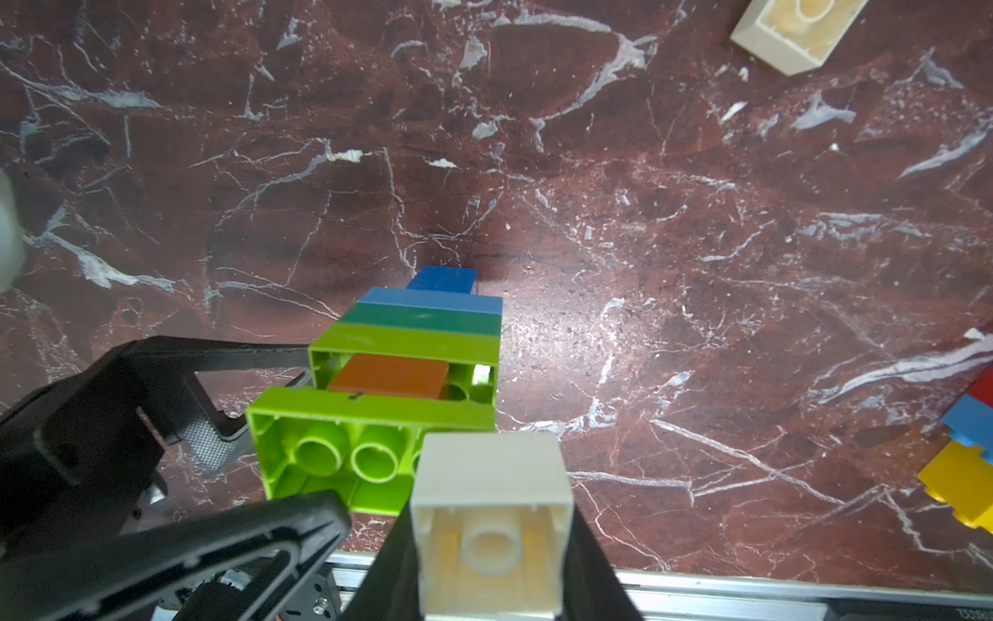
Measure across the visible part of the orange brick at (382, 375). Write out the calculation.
Real size ≈ 3.2 cm
Edges: (341, 372), (445, 381)
Size in pixels = √((445 - 341)² + (381 - 372)²) = 104 px
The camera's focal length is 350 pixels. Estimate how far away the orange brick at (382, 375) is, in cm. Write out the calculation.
Distance from the camera = focal length · real size / size in pixels = 350 · 3.2 / 104 = 10.8 cm
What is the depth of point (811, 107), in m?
0.161
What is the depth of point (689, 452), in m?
0.236
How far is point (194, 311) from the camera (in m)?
0.239
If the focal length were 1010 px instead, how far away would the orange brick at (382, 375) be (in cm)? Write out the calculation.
Distance from the camera = focal length · real size / size in pixels = 1010 · 3.2 / 104 = 31.1 cm
